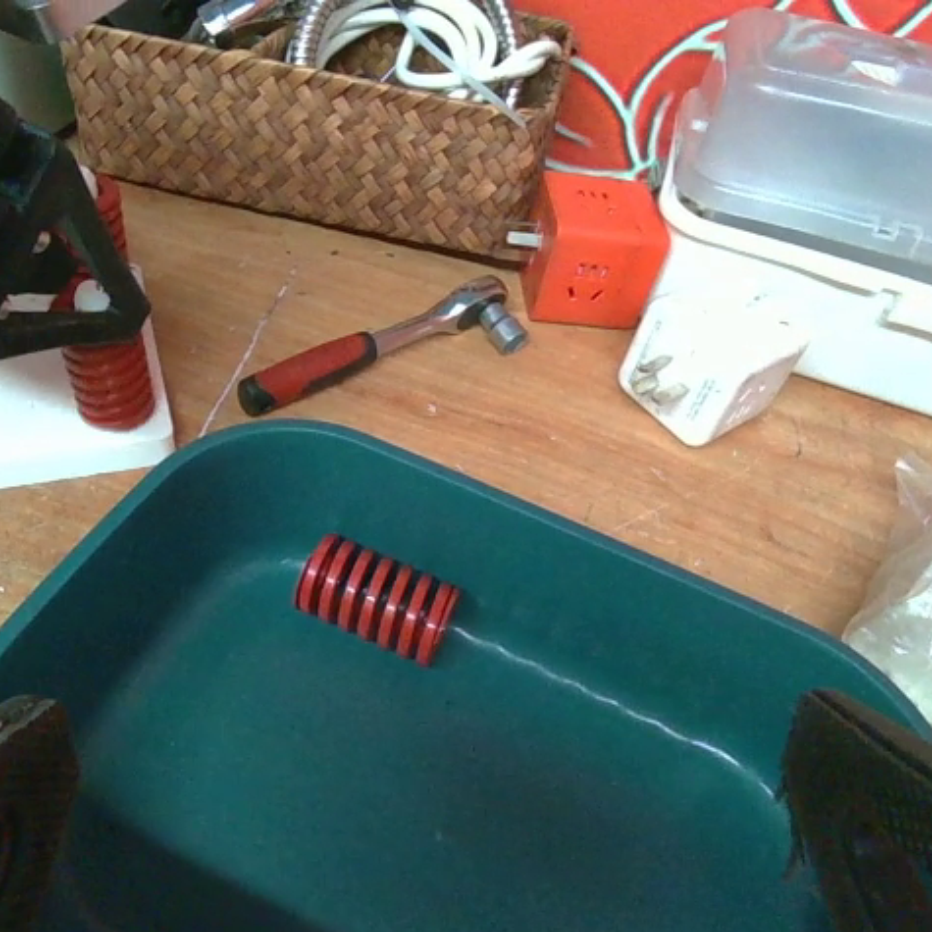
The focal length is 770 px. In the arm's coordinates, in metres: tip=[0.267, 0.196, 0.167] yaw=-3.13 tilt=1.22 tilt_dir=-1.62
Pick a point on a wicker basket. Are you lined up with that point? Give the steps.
Wicker basket: pixel (312, 118)
Going straight down, the gripper lands: below the picture
Error right in the picture: about -0.051 m
Error up in the picture: about 0.354 m
Picture right, in the arm's axes = (cos(yaw), sin(yaw)) = (cos(-3.13), sin(-3.13)) = (-1.000, -0.012)
Picture up, in the arm's axes = (-sin(yaw), cos(yaw)) = (0.012, -1.000)
Move = error right * picture right + error up * picture up = -0.051 * (-1.000, -0.012) + 0.354 * (0.012, -1.000) = (0.055, -0.353) m
New position = tip + move = (0.267, 0.196) + (0.055, -0.353) = (0.322, -0.157) m
Distance to move = sqrt(0.055^2 + (-0.353)^2) = 0.357 m
Lined up (within 0.02 m)? 0.357 >= 0.02, so no
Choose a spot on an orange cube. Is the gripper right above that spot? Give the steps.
Orange cube: pixel (595, 244)
Going straight down, the gripper lands: below the picture
Error right in the picture: about 0.095 m
Error up in the picture: about 0.296 m
Picture right, in the arm's axes = (cos(yaw), sin(yaw)) = (cos(-3.13), sin(-3.13)) = (-1.000, -0.012)
Picture up, in the arm's axes = (-sin(yaw), cos(yaw)) = (0.012, -1.000)
Move = error right * picture right + error up * picture up = 0.095 * (-1.000, -0.012) + 0.296 * (0.012, -1.000) = (-0.091, -0.297) m
New position = tip + move = (0.267, 0.196) + (-0.091, -0.297) = (0.176, -0.101) m
Distance to move = sqrt((-0.091)^2 + (-0.297)^2) = 0.311 m
Lined up (within 0.02 m)? 0.311 >= 0.02, so no
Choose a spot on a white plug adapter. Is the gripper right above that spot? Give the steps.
White plug adapter: pixel (703, 362)
Going straight down, the gripper lands: below the picture
Error right in the picture: about 0.138 m
Error up in the picture: about 0.224 m
Picture right, in the arm's axes = (cos(yaw), sin(yaw)) = (cos(-3.13), sin(-3.13)) = (-1.000, -0.012)
Picture up, in the arm's axes = (-sin(yaw), cos(yaw)) = (0.012, -1.000)
Move = error right * picture right + error up * picture up = 0.138 * (-1.000, -0.012) + 0.224 * (0.012, -1.000) = (-0.135, -0.226) m
New position = tip + move = (0.267, 0.196) + (-0.135, -0.226) = (0.132, -0.030) m
Distance to move = sqrt((-0.135)^2 + (-0.226)^2) = 0.263 m
Lined up (within 0.02 m)? 0.263 >= 0.02, so no
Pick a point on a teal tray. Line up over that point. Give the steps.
Teal tray: pixel (624, 591)
Going straight down, the gripper lands: below the picture
Error right in the picture: about 0.077 m
Error up in the picture: about 0.095 m
Picture right, in the arm's axes = (cos(yaw), sin(yaw)) = (cos(-3.13), sin(-3.13)) = (-1.000, -0.012)
Picture up, in the arm's axes = (-sin(yaw), cos(yaw)) = (0.012, -1.000)
Move = error right * picture right + error up * picture up = 0.077 * (-1.000, -0.012) + 0.095 * (0.012, -1.000) = (-0.076, -0.096) m
New position = tip + move = (0.267, 0.196) + (-0.076, -0.096) = (0.191, 0.100) m
Distance to move = sqrt((-0.076)^2 + (-0.096)^2) = 0.122 m
Lined up before moving (within 0.02 m)? 0.122 >= 0.02, so no
